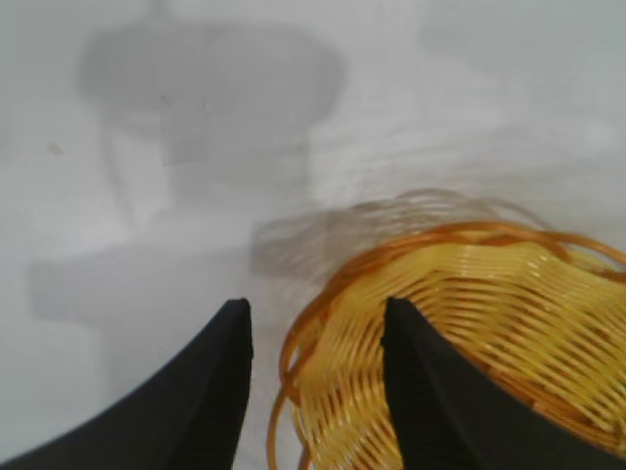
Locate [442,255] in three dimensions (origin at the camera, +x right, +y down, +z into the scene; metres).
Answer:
(0.044, 0.012, 0.181)

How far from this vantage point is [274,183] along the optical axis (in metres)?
0.192

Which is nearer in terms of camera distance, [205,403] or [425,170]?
[205,403]

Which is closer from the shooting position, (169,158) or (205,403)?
(205,403)

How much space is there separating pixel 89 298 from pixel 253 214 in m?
0.073

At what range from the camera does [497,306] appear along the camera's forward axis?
181 mm

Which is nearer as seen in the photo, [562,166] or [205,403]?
[205,403]

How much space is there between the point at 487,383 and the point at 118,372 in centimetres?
16.4

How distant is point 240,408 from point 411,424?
3.7 cm

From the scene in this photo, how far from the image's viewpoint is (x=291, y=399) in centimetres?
19.8

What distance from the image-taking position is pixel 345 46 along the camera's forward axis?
185 millimetres

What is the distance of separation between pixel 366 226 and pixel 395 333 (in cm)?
8.9

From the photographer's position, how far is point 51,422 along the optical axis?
0.206 metres

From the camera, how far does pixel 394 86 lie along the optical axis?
0.611 feet

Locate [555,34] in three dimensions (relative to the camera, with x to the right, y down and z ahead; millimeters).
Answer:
(85, -67, 183)

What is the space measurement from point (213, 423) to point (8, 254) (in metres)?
0.151

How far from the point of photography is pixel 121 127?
0.189 metres

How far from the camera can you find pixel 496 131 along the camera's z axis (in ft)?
0.615

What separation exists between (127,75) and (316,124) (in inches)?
2.82

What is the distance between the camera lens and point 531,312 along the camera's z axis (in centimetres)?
18.0

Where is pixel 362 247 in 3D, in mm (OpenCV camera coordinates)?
(17, 10, 196)
